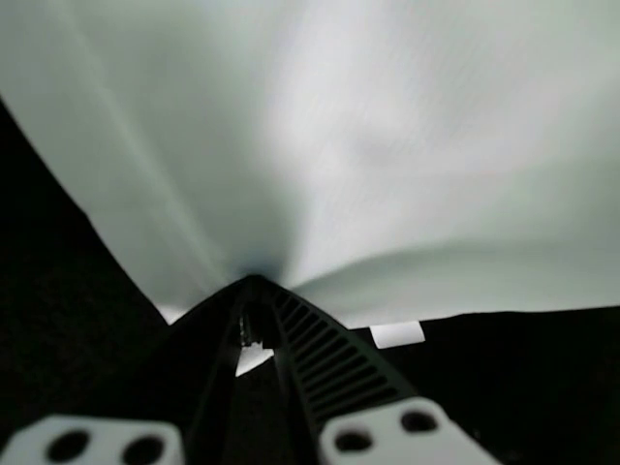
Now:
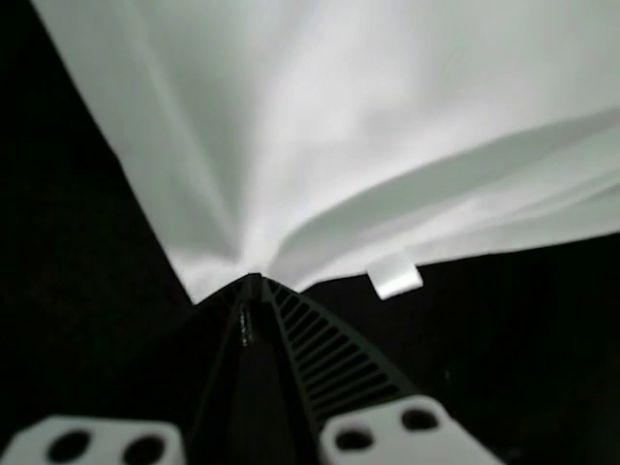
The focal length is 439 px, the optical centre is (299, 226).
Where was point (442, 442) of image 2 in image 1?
on the gripper
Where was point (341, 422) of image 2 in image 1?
on the gripper
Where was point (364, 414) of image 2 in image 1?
on the gripper
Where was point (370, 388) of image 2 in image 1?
on the gripper
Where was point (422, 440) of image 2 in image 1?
on the gripper
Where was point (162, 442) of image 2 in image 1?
on the gripper
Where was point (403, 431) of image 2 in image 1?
on the gripper
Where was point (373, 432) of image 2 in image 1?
on the gripper
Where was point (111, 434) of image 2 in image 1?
on the gripper
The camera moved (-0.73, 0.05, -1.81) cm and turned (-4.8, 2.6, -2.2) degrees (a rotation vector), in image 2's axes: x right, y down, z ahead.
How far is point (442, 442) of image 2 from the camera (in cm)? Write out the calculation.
Match in image 1: it moves with the camera, so can't triangulate
Depth by eye ≈ 7.0 cm
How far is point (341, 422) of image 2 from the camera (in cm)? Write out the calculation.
Match in image 1: it moves with the camera, so can't triangulate
Depth by eye ≈ 7.5 cm
